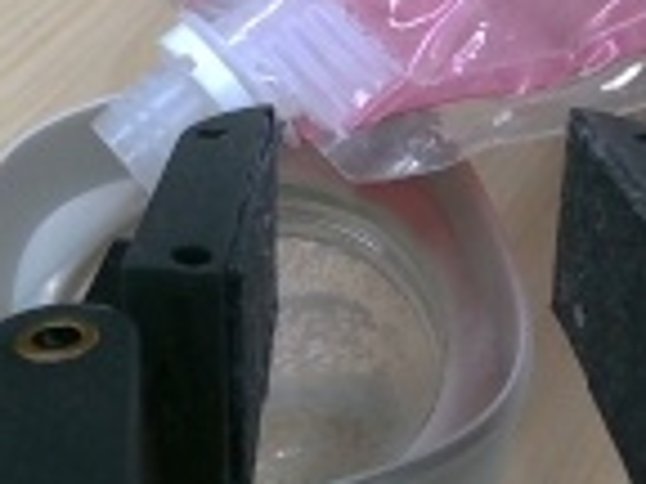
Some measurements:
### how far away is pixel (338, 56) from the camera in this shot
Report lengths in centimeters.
About 13.5 centimetres.

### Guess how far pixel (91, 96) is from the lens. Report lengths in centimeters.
About 30.4 centimetres.

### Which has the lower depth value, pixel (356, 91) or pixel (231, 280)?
Pixel (231, 280).

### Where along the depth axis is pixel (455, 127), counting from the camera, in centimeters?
About 13.2 centimetres.

